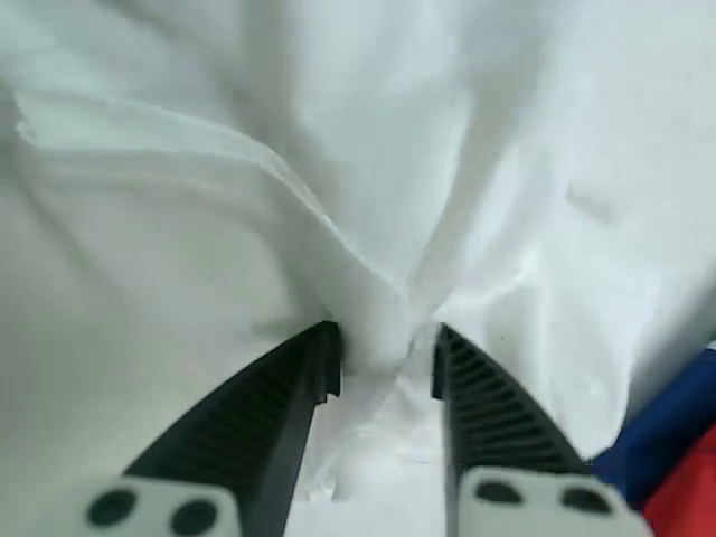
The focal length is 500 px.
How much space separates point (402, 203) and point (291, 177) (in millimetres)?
33

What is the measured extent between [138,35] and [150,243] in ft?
0.195

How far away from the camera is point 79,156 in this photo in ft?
0.459

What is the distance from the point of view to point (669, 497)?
0.523 ft

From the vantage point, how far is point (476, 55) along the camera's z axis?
14.5cm

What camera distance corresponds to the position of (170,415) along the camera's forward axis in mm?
175

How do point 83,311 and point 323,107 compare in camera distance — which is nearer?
point 323,107

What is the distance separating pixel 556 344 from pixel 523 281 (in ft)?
0.086

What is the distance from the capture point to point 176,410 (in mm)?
175

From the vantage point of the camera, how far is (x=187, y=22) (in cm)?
13.5

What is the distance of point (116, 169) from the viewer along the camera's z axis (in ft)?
0.471

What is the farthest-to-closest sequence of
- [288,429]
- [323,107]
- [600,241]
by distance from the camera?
[600,241] > [323,107] > [288,429]

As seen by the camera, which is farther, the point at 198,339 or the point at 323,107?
the point at 198,339

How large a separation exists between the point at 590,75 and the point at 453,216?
0.059m

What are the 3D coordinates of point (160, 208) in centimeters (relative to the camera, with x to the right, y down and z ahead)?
(-6.2, -1.8, 15.2)

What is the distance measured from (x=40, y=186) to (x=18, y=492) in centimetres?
11.2

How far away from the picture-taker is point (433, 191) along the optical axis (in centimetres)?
15.1

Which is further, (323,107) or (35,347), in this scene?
(35,347)

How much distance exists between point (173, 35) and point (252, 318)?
8.5 centimetres

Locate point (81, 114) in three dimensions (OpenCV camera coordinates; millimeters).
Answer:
(-78, -42, 138)

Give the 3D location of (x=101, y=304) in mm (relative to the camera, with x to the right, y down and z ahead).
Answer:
(-87, 12, 164)

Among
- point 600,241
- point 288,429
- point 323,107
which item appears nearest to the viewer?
point 288,429

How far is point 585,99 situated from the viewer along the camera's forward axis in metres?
0.155
